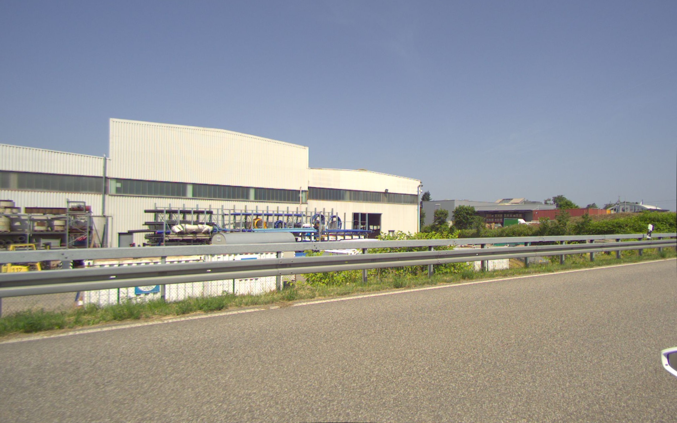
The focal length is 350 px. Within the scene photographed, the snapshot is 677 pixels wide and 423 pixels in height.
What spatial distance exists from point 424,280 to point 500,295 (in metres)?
1.63

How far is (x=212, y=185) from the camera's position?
1424 inches

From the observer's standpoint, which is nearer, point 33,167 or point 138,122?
point 33,167

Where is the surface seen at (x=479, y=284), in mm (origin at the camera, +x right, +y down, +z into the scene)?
(2857, 1413, 7187)

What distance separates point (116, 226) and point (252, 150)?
1490cm

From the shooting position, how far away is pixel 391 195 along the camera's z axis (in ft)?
166

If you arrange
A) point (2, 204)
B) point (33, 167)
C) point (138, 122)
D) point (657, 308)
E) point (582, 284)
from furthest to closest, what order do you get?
point (138, 122)
point (33, 167)
point (2, 204)
point (582, 284)
point (657, 308)

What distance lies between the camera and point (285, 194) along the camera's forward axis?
4103 centimetres

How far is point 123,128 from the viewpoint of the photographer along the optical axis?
31.8 metres

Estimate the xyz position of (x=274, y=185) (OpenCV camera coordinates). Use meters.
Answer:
(-7.73, -3.18, 40.27)

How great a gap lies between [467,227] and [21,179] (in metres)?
50.6

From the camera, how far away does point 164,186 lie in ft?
111

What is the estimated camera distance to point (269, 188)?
3988 cm

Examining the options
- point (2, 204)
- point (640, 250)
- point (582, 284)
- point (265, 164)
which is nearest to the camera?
point (582, 284)

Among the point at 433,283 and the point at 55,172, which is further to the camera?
the point at 55,172

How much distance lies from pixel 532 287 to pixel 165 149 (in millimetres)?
34643

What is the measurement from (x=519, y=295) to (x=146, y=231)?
34162 mm

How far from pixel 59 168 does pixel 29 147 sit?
2332mm

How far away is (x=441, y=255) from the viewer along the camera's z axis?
8416 millimetres

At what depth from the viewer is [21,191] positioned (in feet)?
91.2

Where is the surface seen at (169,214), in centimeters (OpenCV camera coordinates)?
(-1673, -1, 3384)

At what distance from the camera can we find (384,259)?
7506mm

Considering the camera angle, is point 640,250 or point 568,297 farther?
point 640,250
